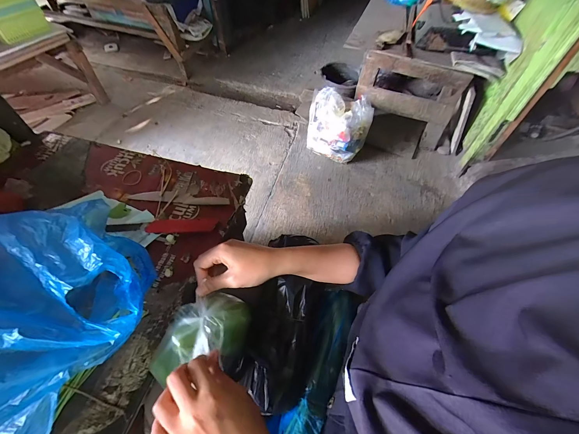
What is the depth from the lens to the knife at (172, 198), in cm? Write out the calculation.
Opposite edges: (128, 195), (229, 203)
Actual size across the line of sight ~ 22.4 cm
Apparent size = sqrt((229 - 128)**2 + (203 - 195)**2) = 101 px
Focal length ~ 270 px
Distance from the camera = focal length * actual size / apparent size = 270 * 22.4 / 101 = 59.9 cm
